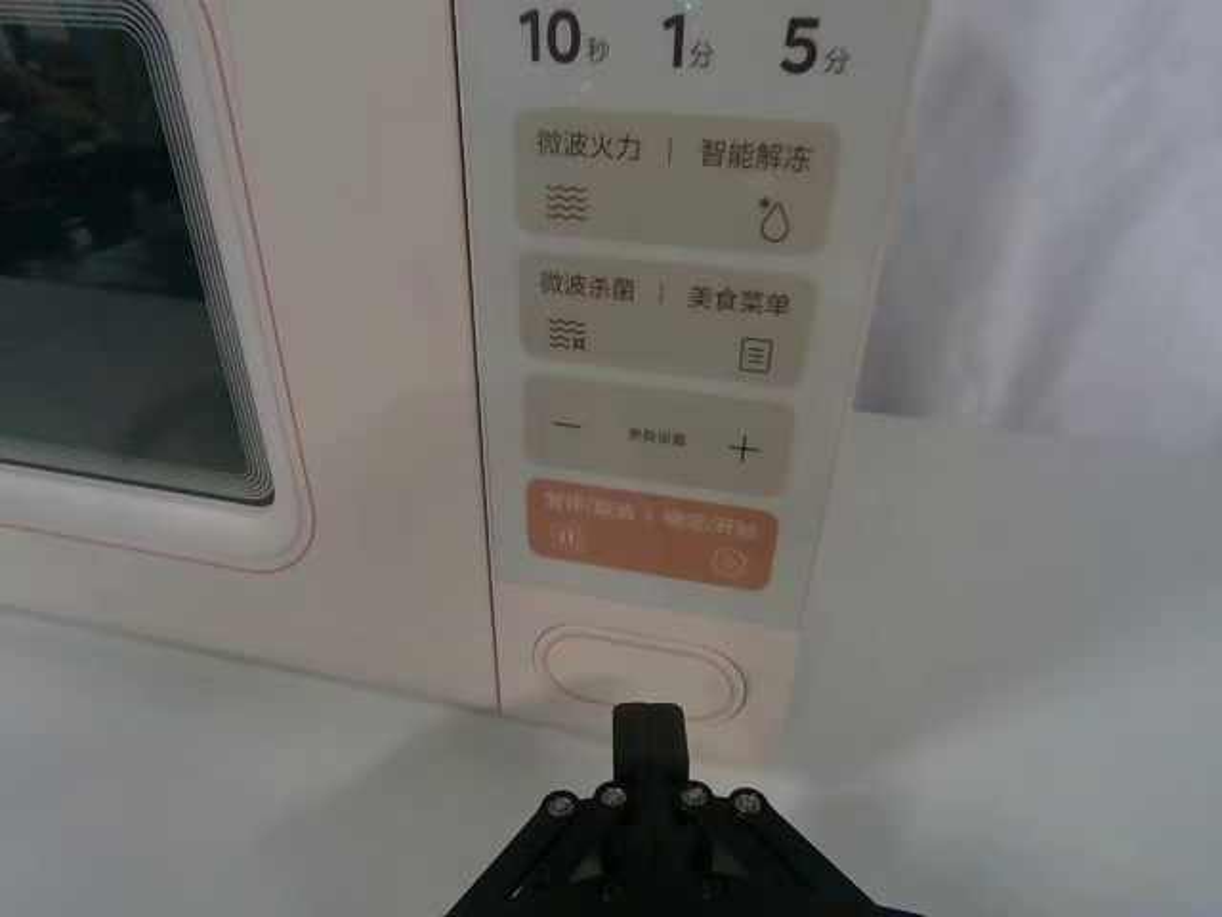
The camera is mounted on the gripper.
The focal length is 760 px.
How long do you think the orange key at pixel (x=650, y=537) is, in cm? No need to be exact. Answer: approx. 6cm
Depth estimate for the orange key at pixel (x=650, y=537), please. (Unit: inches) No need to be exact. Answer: approx. 7in
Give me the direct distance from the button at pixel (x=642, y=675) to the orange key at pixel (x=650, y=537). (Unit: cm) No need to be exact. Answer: approx. 5cm
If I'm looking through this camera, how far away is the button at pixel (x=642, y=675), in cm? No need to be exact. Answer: approx. 20cm
